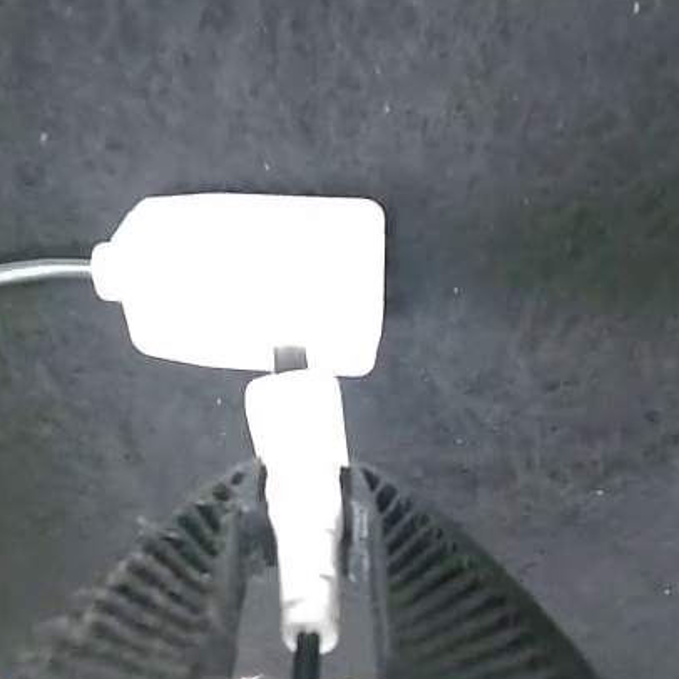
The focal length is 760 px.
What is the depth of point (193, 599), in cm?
9.6
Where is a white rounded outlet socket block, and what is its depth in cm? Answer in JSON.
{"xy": [223, 278], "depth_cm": 14.0}
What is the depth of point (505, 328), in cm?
16.3
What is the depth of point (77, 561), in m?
0.22
